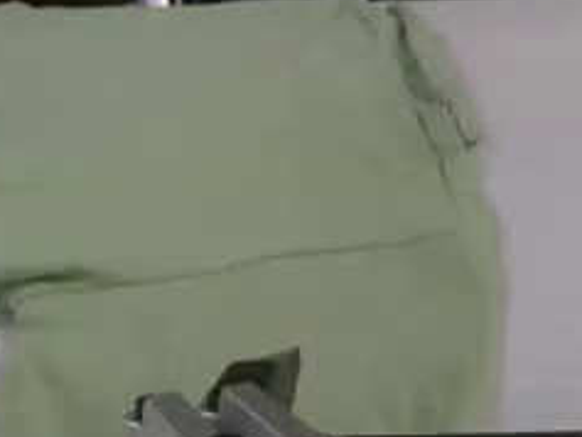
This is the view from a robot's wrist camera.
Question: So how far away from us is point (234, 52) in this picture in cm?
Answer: 55.8 centimetres

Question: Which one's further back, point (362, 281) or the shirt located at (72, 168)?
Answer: The shirt located at (72, 168)

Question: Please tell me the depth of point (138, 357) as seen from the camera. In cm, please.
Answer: 30.5 centimetres

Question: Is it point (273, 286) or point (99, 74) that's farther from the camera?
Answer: Point (99, 74)

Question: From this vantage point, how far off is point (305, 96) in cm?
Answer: 49.5 centimetres

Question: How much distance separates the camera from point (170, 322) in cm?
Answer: 32.2 centimetres

